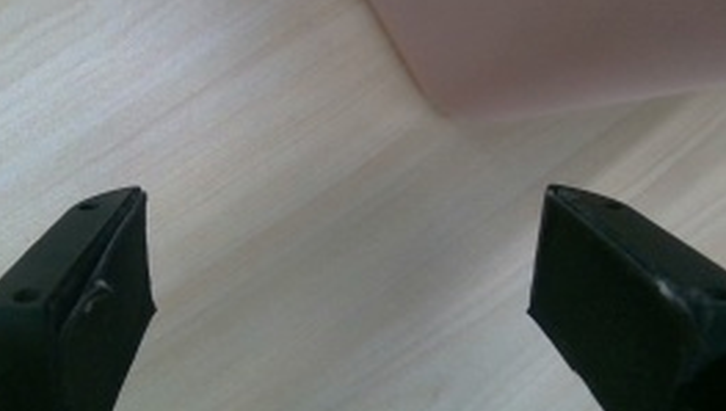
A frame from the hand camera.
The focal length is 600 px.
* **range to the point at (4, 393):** 6.4 centimetres.
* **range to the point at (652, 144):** 22.7 centimetres.
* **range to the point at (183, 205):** 17.4 centimetres.
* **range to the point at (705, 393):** 7.5 centimetres.
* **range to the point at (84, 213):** 8.5 centimetres.
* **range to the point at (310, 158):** 18.6 centimetres.
